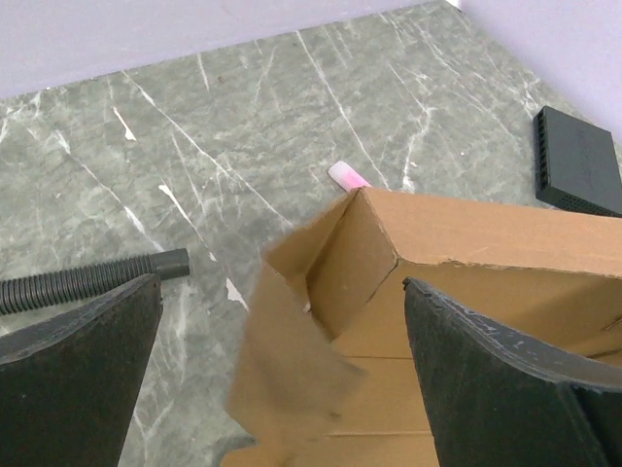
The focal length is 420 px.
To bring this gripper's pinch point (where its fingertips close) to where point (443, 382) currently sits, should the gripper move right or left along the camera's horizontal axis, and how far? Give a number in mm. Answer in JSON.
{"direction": "right", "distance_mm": 45}

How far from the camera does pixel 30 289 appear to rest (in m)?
0.288

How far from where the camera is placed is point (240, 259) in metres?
0.366

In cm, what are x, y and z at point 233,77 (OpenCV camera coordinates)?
(-9.1, -18.3, 48.9)

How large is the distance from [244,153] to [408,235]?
0.959ft

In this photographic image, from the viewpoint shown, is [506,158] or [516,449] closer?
[516,449]

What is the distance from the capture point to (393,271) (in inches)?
6.43

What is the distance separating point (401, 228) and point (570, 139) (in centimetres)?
49.1

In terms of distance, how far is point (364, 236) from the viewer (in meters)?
0.185

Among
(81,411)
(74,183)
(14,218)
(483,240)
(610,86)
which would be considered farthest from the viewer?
(610,86)

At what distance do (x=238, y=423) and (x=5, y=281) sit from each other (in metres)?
0.193

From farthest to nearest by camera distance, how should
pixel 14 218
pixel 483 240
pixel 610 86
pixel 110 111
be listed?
pixel 610 86, pixel 110 111, pixel 14 218, pixel 483 240

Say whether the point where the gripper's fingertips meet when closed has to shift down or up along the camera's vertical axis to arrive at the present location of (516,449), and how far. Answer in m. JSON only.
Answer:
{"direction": "down", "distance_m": 0.019}

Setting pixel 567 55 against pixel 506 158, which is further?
pixel 567 55

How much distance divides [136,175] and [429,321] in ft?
1.107

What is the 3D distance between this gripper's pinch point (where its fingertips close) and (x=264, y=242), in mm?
235

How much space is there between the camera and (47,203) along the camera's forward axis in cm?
34.7

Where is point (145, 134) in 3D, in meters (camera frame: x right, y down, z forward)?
(-0.165, -0.098, 0.413)

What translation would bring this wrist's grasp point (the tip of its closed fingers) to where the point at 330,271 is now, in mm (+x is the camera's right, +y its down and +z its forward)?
(21, 1, 62)

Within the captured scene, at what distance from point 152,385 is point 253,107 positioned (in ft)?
1.016

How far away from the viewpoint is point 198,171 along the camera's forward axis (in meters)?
0.405

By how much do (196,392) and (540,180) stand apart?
1.499 ft

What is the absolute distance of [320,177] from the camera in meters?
0.440

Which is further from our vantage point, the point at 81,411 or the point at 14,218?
the point at 14,218

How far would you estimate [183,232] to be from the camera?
0.366 m

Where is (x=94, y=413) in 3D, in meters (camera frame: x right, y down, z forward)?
(-0.053, 0.044, 0.100)

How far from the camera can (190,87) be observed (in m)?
0.464
